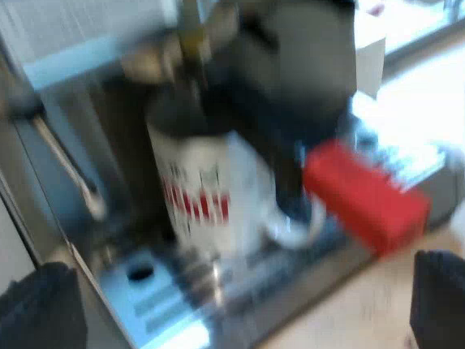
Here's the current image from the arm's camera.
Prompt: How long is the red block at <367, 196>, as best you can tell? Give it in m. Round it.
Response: approx. 0.05 m

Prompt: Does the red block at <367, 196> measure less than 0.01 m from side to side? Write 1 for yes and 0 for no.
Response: 0

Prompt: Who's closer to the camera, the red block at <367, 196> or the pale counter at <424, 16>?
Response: the red block

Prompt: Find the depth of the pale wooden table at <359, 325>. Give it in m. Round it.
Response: approx. 0.36 m

